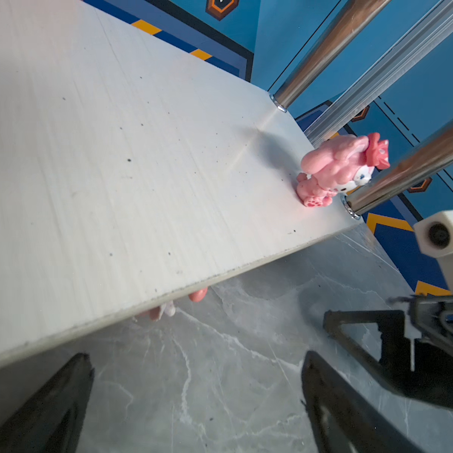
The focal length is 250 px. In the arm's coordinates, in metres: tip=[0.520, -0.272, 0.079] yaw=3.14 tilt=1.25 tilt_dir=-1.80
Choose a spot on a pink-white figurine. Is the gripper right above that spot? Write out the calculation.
Pink-white figurine: at (340, 165)
Spot straight below the gripper: (128, 395)
Gap right in the image ≈ 0.101 m
Gap up in the image ≈ 0.131 m
Image right, in the arm's axes = (cos(yaw), sin(yaw)) = (cos(3.14), sin(3.14)) = (-1.000, 0.002)
Image up, in the arm's axes = (-sin(yaw), cos(yaw)) = (-0.002, -1.000)
Move = gap right × image right + gap up × image up = 0.101 × (-1.000, 0.002) + 0.131 × (-0.002, -1.000) = (-0.101, -0.131) m
New position = tip + move = (0.520, -0.272) + (-0.101, -0.131) = (0.419, -0.403) m
Distance to move = √((-0.101)² + (-0.131)²) = 0.165 m
Lined up (within 0.02 m)? 0.165 ≥ 0.02, so no
